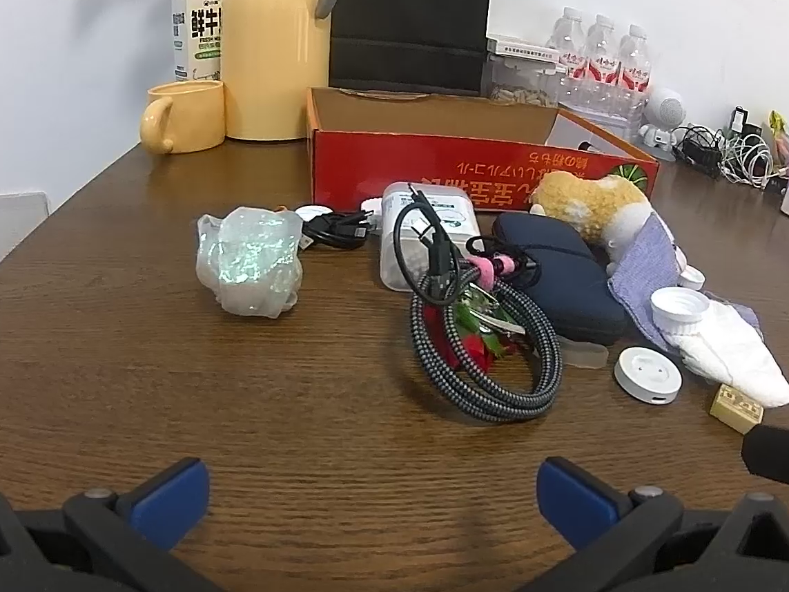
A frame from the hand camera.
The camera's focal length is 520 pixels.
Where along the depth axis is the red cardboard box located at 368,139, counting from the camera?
It's about 38.5 cm away.
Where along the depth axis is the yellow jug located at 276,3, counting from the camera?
It's about 50.3 cm away.
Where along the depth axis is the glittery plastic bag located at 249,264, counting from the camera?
It's about 26.2 cm away.
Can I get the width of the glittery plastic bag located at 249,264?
Somewhere near 5.7 cm.
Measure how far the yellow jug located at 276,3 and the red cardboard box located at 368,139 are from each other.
About 28.4 cm, straight-line.
